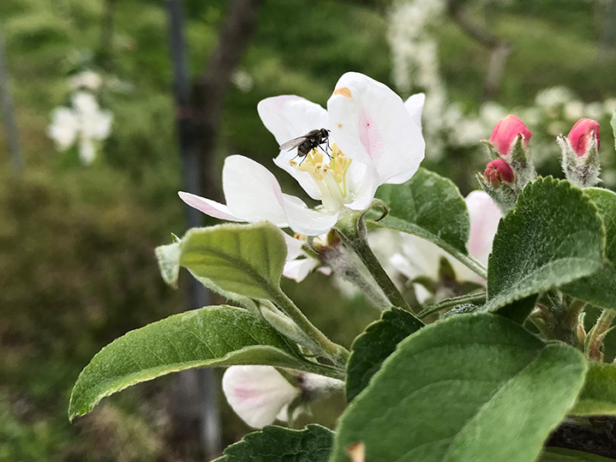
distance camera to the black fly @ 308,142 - 17.0 cm
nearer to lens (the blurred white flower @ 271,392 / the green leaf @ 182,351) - the green leaf
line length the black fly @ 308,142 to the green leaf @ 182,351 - 4.9 cm
